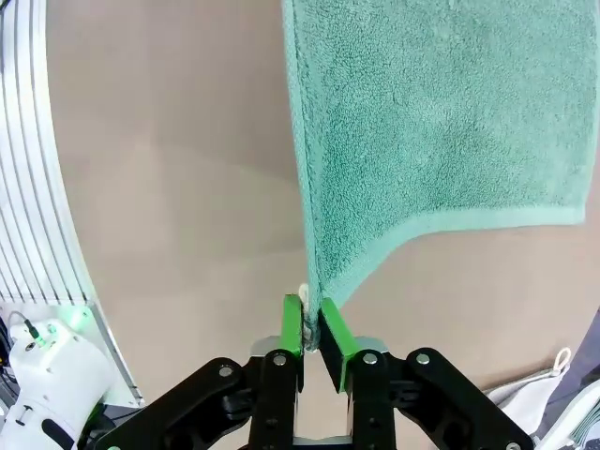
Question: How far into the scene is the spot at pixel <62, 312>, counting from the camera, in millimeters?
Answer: 428 mm

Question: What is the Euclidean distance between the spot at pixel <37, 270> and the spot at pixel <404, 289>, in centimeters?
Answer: 50.9 cm

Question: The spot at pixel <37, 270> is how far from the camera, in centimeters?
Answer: 40.9 cm

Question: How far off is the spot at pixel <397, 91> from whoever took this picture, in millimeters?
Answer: 197 mm

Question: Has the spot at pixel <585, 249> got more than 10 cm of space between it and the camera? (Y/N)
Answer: Y

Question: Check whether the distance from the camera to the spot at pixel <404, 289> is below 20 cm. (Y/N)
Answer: N

